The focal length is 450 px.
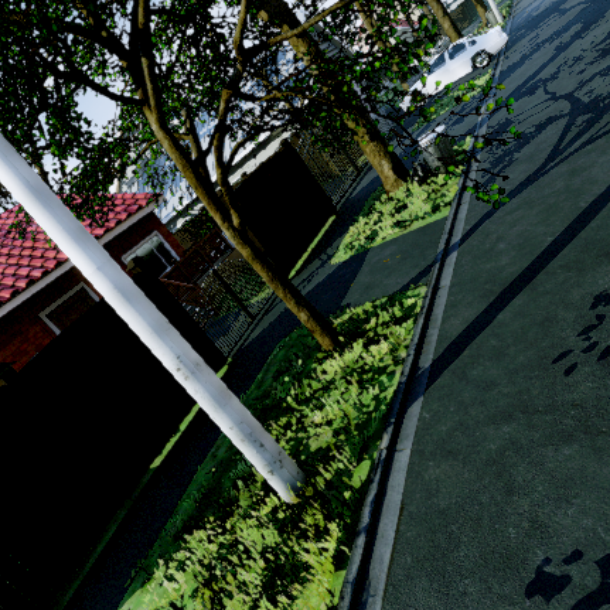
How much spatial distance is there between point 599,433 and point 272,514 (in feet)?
9.26

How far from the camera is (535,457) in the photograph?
334cm

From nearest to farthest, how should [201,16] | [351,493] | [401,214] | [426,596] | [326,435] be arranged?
1. [426,596]
2. [351,493]
3. [326,435]
4. [201,16]
5. [401,214]

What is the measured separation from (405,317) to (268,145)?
18.6 meters

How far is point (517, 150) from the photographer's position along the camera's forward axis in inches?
351

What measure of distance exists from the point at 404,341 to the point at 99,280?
12.1 ft

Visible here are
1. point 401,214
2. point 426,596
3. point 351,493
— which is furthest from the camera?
point 401,214

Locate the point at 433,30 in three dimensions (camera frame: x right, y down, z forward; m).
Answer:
(0.77, -1.67, 2.92)

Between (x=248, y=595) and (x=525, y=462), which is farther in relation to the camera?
(x=248, y=595)

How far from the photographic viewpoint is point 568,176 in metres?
6.74

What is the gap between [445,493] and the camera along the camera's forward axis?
353 centimetres

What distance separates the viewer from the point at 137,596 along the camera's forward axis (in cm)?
453

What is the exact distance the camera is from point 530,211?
21.5ft

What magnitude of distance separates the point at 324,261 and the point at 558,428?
7.39 meters

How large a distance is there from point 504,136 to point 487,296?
20.4 ft

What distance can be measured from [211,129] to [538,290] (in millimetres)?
23565

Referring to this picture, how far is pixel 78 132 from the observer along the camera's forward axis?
3970 mm

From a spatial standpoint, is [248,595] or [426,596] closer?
[426,596]

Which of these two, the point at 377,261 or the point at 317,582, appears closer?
the point at 317,582

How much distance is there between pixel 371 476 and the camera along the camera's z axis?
4.07 m

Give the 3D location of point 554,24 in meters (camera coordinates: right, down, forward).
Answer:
(8.78, -9.99, 17.62)

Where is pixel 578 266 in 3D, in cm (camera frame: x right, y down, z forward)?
(270, -37, 489)

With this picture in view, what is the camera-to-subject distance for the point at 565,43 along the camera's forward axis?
13890mm
